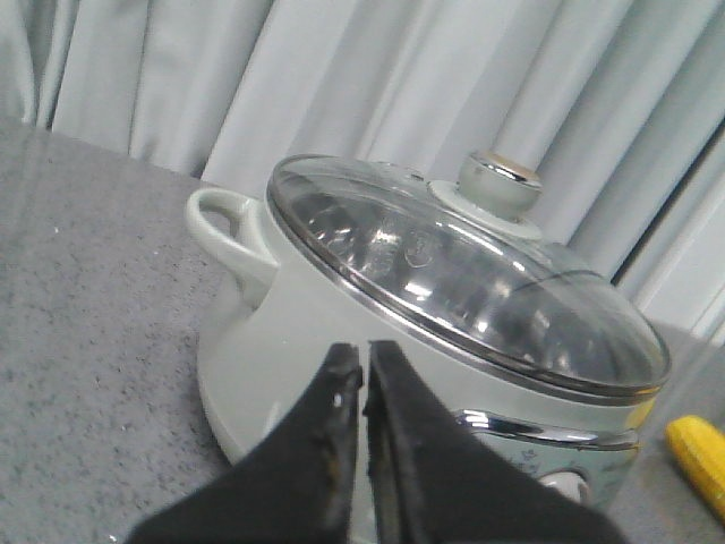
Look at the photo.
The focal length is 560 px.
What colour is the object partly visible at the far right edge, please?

It is yellow.

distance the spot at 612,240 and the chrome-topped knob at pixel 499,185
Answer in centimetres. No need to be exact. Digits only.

61

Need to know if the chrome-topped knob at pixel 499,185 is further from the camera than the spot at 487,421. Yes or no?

Yes

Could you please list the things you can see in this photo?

I can see a pot with a see-through lid on a speckled surface, pale vertical folds or panels behind it, part of an object at the right edge, and blurry dark gripper parts at the bottom.

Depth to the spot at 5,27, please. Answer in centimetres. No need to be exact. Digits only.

55

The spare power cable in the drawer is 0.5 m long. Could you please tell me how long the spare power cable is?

It is 0.5 m long.

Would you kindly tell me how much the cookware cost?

I'm sorry, but I can't tell the price from a photo.

